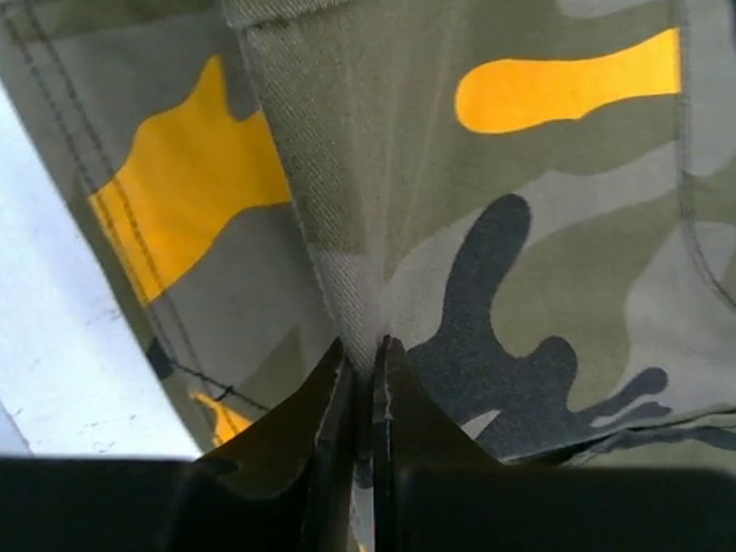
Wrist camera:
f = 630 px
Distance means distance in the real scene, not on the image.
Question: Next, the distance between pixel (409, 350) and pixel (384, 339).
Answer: 2.8 in or so.

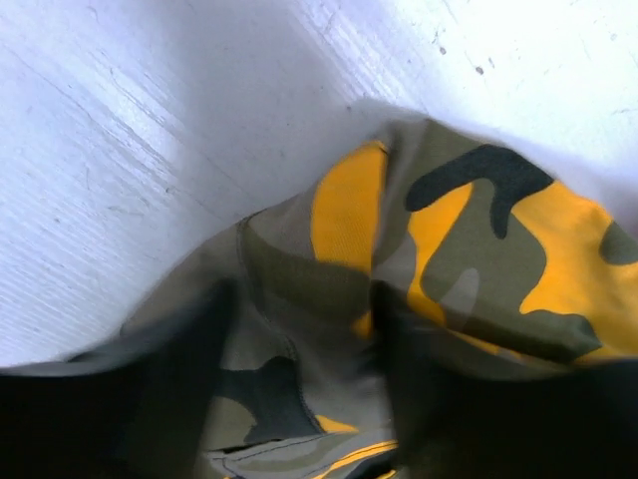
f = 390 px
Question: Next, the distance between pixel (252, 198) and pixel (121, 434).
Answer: 3.6 in or so.

